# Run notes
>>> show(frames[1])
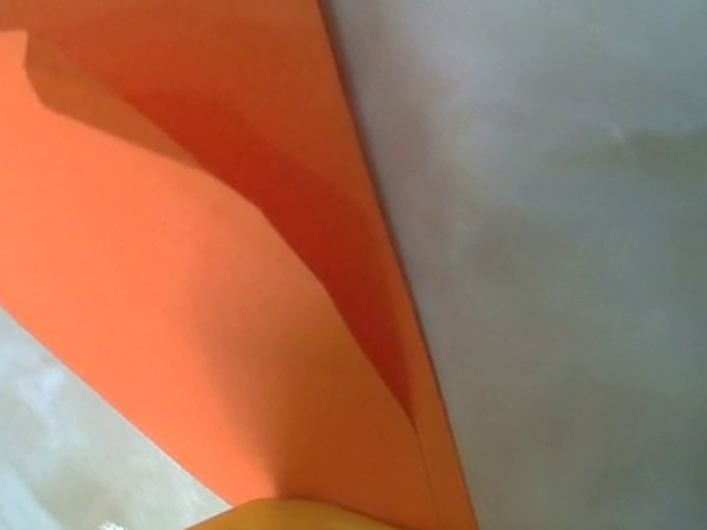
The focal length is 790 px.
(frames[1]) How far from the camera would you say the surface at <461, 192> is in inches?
2.5
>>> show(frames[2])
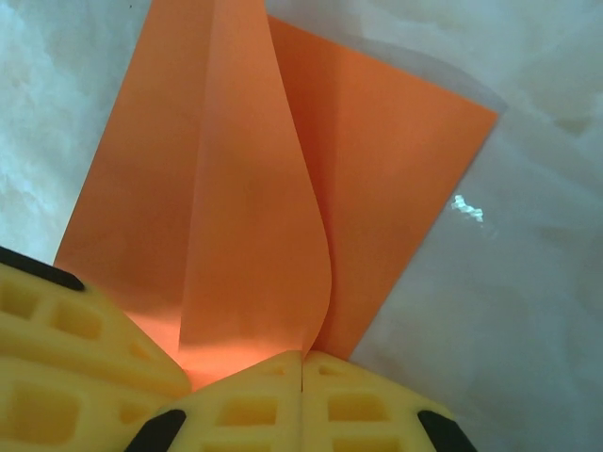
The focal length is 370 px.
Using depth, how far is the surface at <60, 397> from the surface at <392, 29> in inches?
3.6
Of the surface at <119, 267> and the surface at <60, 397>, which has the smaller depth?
surface at <60, 397>
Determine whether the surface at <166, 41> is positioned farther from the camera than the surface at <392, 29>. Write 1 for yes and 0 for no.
1
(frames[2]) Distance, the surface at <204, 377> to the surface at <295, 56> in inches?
3.7
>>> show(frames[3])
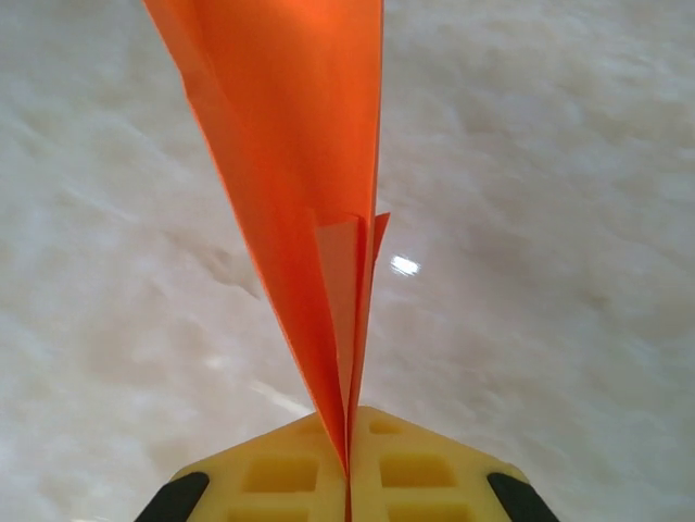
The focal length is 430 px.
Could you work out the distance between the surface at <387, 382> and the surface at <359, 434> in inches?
6.7
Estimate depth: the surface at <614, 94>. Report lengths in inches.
12.4
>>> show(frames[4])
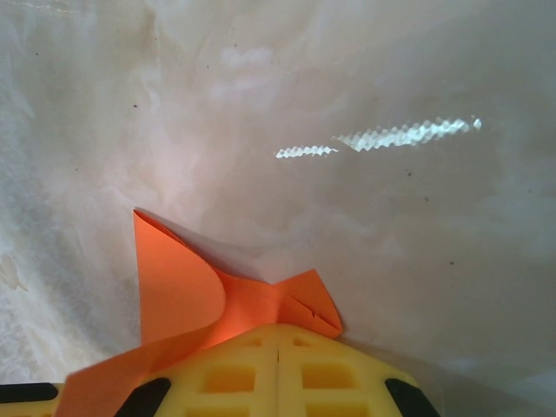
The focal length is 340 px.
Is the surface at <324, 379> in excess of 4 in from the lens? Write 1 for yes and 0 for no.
0
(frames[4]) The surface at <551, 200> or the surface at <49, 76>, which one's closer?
surface at <551, 200>
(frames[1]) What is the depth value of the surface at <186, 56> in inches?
2.7
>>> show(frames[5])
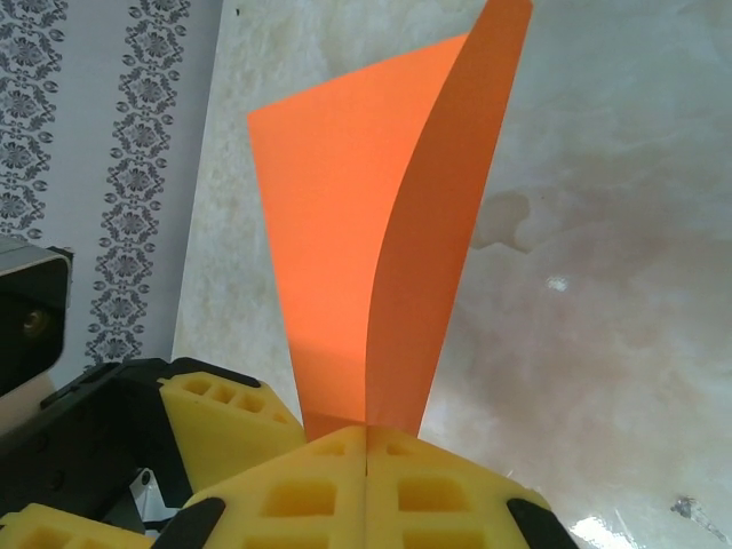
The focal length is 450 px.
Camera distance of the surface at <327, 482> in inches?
2.8
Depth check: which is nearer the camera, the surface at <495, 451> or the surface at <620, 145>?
surface at <620, 145>
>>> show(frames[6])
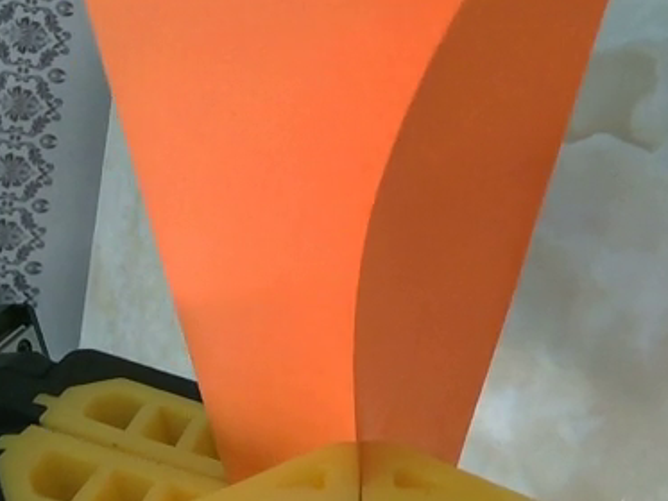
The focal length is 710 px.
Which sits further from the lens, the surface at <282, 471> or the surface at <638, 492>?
surface at <638, 492>
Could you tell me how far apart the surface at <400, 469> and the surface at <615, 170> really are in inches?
5.2
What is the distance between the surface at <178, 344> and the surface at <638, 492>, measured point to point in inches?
12.6
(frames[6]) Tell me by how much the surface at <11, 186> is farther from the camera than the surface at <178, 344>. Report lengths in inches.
7.0
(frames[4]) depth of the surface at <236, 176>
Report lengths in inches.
3.4
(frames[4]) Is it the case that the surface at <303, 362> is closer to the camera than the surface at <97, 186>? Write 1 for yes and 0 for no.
1
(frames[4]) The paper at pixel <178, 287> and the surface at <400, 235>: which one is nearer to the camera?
surface at <400, 235>
